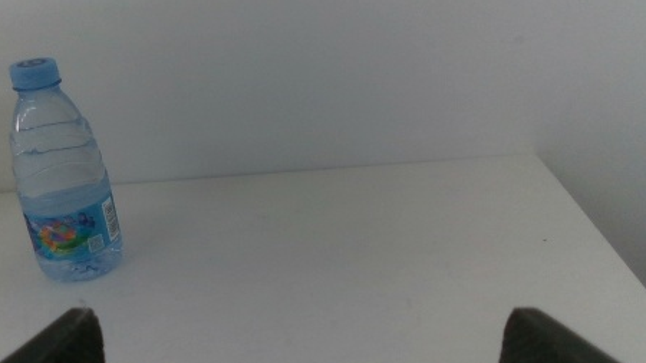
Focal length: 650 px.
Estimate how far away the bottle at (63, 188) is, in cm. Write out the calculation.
True span ≈ 16.9 cm
Endpoints: (34, 59), (84, 279)
Span in the image = √((84 − 34)² + (279 − 59)²) = 226 px
Distance = focal length × true span / span in the image = 650 × 16.9 / 226 = 48.6 cm
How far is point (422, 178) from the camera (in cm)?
62.4
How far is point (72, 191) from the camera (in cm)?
47.9
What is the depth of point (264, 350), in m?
0.408
